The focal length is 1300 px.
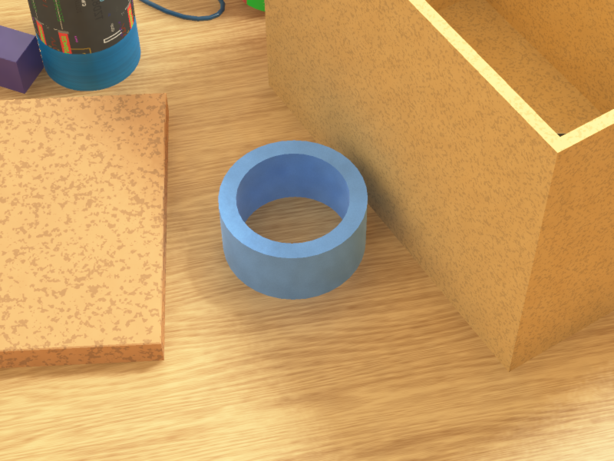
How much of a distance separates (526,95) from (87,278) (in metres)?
0.359

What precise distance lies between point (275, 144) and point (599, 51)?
0.807 feet

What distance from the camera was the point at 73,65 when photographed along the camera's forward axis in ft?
3.180

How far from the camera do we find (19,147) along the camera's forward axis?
92.9 cm

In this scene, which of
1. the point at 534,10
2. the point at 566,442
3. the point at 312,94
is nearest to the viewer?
the point at 566,442

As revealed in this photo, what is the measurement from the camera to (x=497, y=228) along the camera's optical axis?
0.761 metres

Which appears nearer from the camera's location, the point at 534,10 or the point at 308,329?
the point at 308,329

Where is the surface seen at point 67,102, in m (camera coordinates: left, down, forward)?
(0.176, -0.094, 0.955)

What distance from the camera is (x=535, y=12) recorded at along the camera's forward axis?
98.5 cm

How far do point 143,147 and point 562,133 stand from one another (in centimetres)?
30.4

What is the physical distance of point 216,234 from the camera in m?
0.908

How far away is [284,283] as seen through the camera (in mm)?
860

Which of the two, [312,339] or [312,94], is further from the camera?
[312,94]

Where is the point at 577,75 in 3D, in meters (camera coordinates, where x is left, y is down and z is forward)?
(-0.203, -0.116, 0.973)

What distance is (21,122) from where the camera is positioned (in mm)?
943

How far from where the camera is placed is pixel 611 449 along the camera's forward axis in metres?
0.806

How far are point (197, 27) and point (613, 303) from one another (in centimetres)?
39.7

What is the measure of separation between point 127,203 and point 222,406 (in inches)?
6.49

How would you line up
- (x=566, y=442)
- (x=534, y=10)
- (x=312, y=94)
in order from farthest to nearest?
(x=534, y=10)
(x=312, y=94)
(x=566, y=442)

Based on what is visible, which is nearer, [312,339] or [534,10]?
[312,339]

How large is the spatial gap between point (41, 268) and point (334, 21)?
0.254 meters

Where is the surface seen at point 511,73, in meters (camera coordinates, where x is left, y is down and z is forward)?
(-0.156, -0.120, 0.993)

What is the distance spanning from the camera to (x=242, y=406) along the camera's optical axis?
0.827 m
